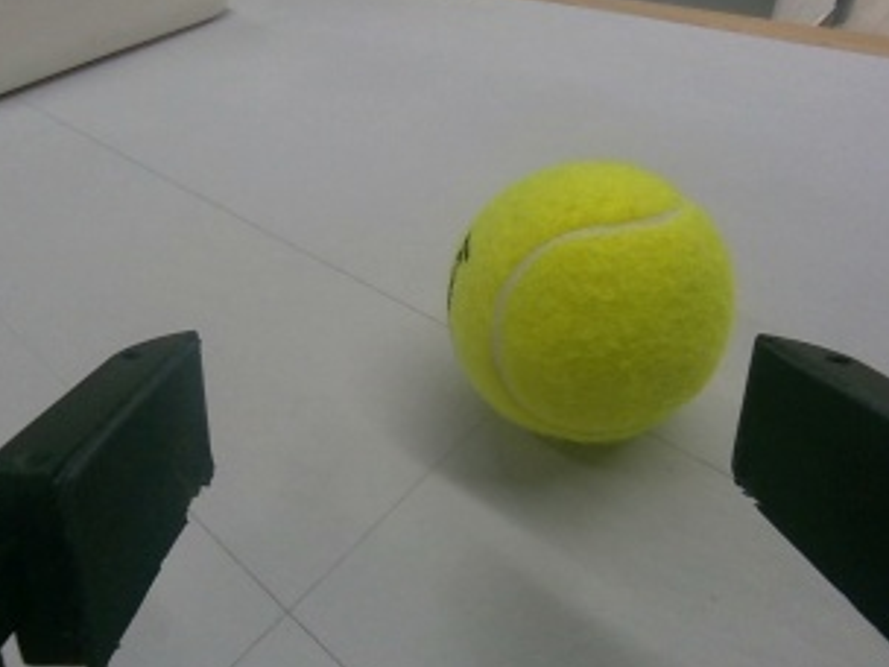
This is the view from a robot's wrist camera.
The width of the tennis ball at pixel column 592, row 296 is 6.1 cm.
